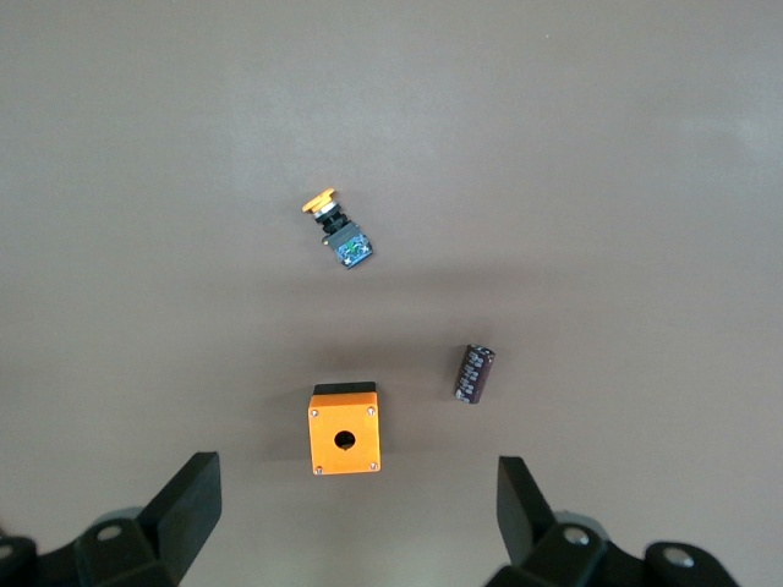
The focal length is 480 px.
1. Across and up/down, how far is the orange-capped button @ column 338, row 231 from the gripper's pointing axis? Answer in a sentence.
It's 44 millimeters to the left and 87 millimeters up in the gripper's frame.
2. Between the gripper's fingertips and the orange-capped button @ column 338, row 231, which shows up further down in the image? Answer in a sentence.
In the image, the gripper's fingertips appear further down.
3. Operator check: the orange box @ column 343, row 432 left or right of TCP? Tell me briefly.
Left.
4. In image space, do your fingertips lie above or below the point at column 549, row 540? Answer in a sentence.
In the 2D image, the fingertips are above the point at column 549, row 540.
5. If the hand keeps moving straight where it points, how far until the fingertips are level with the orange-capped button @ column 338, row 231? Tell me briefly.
Approx. 335 millimeters.
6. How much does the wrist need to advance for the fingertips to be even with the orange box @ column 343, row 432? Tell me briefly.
338 millimeters along the approach axis.
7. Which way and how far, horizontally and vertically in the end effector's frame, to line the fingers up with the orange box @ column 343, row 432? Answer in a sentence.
The sideways and vertical offset from the gripper's axis to the orange box @ column 343, row 432 is 42 millimeters to the left and 129 millimeters down.
